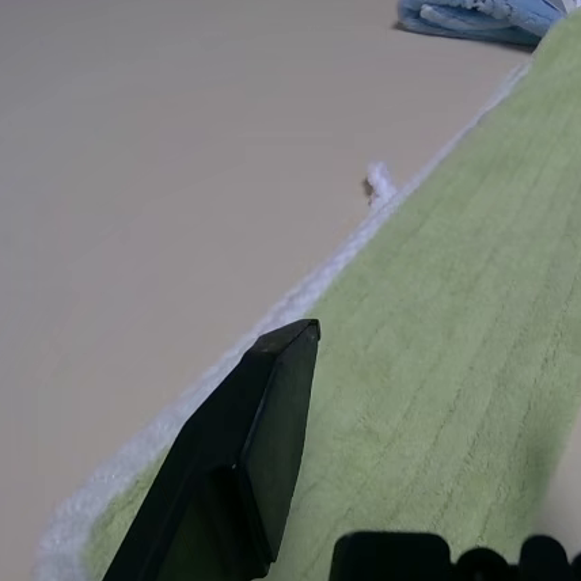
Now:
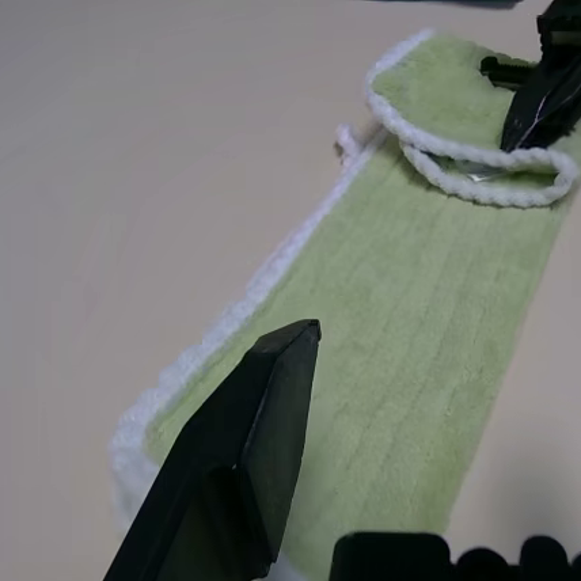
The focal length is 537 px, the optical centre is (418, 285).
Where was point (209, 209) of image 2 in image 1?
[218, 241]
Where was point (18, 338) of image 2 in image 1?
out of view
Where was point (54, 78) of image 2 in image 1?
[70, 80]
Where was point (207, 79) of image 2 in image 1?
[231, 97]
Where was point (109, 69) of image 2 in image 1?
[129, 77]
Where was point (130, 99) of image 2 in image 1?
[147, 111]
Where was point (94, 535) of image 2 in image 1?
out of view
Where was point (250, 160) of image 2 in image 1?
[269, 190]
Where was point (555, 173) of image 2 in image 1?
moved
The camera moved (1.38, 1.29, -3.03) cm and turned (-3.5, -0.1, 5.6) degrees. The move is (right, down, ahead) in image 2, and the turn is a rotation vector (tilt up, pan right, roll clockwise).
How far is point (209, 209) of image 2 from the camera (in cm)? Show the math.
Same point in image 1: (218, 241)
Lens distortion: small
Without the rotation = (218, 241) rotated by (3.5, 0.1, -5.6) degrees = (213, 228)
Parallax in y = 228 - 209 = 19 px
Pixels from centre = 228 - 285 = -57 px
Depth = (focal length * move down - pixels from centre * move ahead) / parallax = (537 * 1.29 - (-57) * (-3.03)) / 19 = (692.73 - 172.71) / 19 = 520.02 / 19 = 27.4 cm
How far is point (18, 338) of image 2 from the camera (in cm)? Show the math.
Same point in image 1: out of view, so can't triangulate
Estimated depth: about 21.8 cm
